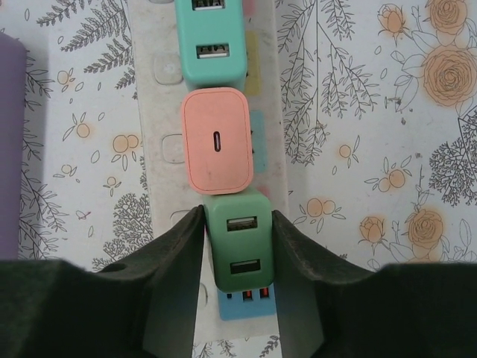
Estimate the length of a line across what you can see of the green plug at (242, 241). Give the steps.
Physical size ≈ 4.0 cm
Opposite edges: (235, 194), (250, 290)
Apparent size = √((250 − 235)² + (290 − 194)²) = 97 px
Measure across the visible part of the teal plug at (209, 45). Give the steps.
Physical size ≈ 2.5 cm
Opposite edges: (179, 48), (245, 42)
Apparent size = √((245 − 179)² + (48 − 42)²) = 66 px
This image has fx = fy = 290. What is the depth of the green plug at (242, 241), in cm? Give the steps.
Distance = focal length × physical size / apparent size = 290 × 4.0 / 97 = 12.0 cm
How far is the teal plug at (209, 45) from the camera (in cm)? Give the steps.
Distance = focal length × physical size / apparent size = 290 × 2.5 / 66 = 11.0 cm
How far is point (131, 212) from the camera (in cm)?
18.9
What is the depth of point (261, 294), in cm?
16.8
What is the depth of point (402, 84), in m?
0.20
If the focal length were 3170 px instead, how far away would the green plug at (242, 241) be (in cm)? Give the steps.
Distance = focal length × physical size / apparent size = 3170 × 4.0 / 97 = 130.7 cm
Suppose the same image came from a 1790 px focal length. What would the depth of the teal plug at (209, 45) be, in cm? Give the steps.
Distance = focal length × physical size / apparent size = 1790 × 2.5 / 66 = 67.8 cm
